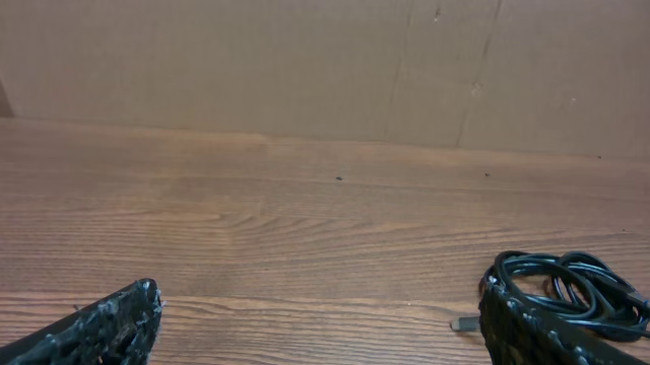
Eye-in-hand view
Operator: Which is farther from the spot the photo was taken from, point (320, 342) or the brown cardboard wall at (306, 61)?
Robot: brown cardboard wall at (306, 61)
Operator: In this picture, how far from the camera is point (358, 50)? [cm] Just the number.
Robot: 55.2
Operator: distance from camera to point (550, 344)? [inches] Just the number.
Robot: 2.7
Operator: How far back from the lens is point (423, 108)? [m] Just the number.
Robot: 0.607
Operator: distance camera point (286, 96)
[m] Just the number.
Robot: 0.584
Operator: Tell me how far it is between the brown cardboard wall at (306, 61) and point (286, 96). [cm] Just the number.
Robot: 7.0
